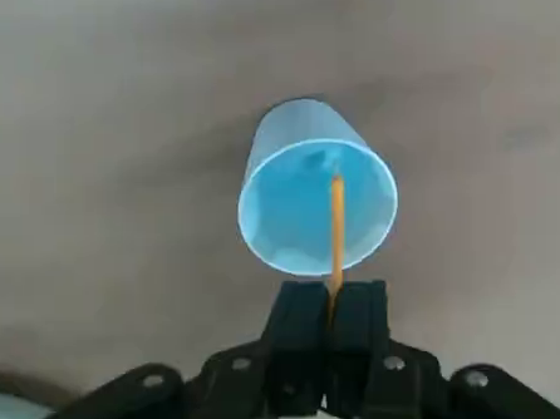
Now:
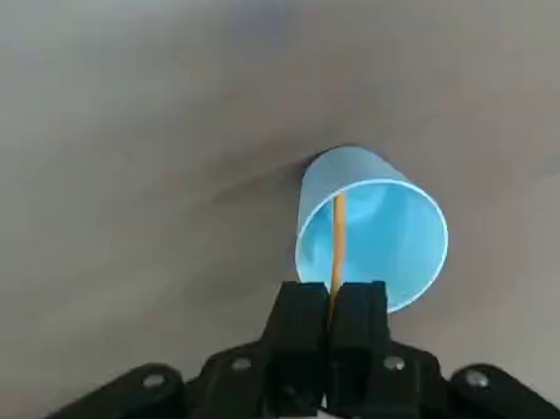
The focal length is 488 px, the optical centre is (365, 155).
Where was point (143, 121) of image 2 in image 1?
[86, 59]
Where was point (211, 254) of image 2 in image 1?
[156, 206]
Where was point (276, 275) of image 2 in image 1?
[224, 234]
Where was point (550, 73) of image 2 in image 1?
[521, 44]
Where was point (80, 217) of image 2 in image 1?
[17, 157]
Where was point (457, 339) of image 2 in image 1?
[411, 314]
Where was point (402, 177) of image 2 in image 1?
[355, 137]
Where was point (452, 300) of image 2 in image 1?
[407, 274]
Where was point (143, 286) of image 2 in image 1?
[83, 235]
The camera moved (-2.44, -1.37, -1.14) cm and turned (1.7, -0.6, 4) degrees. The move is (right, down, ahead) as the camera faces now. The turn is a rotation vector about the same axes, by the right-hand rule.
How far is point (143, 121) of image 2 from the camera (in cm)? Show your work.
Same point in image 1: (86, 59)
Lens distortion: small
Corrected for the turn = (86, 59) rotated by (-1.7, 0.6, -4) degrees = (89, 94)
Disparity in x = 89 - 143 = -54 px
Pixels from centre = 89 - 365 = -276 px
Depth = (focal length * move right - pixels from centre * move ahead) / disparity = (488 * (-2.44) - (-276) * (-1.14)) / (-54) = (-1190.72 - 314.64) / (-54) = -1505.36 / (-54) = 27.9 cm
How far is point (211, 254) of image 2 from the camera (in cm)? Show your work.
Same point in image 1: (156, 206)
Lens distortion: small
Corrected for the turn = (156, 206) rotated by (-1.7, 0.6, -4) degrees = (166, 235)
Disparity in x = 166 - 211 = -45 px
Pixels from centre = 166 - 365 = -199 px
Depth = (focal length * move right - pixels from centre * move ahead) / disparity = (488 * (-2.44) - (-199) * (-1.14)) / (-45) = (-1190.72 - 226.86) / (-45) = -1417.58 / (-45) = 31.5 cm
